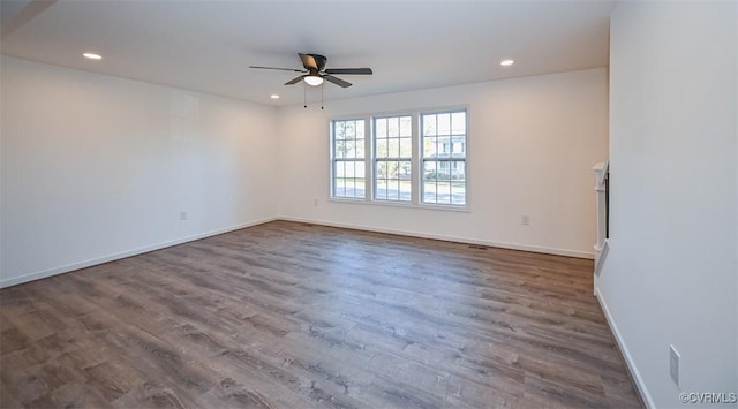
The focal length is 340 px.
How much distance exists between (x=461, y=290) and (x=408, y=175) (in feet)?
9.28

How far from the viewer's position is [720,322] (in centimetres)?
114

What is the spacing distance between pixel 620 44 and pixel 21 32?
493 centimetres

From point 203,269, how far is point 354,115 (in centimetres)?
363

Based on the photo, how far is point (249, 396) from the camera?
1.86m

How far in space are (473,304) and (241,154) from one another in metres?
5.15

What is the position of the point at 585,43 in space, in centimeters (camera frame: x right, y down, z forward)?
(215, -161, 334)

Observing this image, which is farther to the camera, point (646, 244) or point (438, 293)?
point (438, 293)

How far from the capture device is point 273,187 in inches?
285

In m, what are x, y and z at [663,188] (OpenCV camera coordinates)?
(1.41, -0.08, 1.61)

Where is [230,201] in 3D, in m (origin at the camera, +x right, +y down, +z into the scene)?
(-2.60, -0.06, 6.29)

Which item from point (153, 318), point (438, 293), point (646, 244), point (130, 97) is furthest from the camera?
point (130, 97)

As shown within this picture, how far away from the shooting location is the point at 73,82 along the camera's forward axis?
13.3ft

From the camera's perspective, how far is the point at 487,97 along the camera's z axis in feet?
16.2

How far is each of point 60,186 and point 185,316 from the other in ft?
8.89

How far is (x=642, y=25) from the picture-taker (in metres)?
1.95

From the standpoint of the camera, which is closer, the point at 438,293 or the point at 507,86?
the point at 438,293

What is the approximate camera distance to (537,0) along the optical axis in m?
2.49

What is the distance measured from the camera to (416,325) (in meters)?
2.66

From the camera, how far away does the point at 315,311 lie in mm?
2918

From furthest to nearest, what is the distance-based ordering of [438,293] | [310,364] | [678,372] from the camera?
[438,293] > [310,364] > [678,372]

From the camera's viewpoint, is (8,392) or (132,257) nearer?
(8,392)

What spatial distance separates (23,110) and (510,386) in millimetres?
5339
